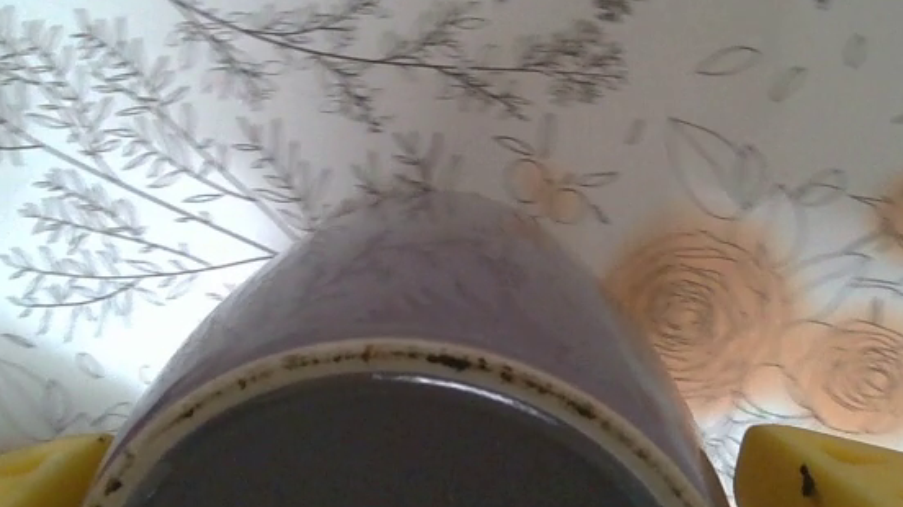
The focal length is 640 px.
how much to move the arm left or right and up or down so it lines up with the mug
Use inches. 0.1 inches left and 1.0 inches up
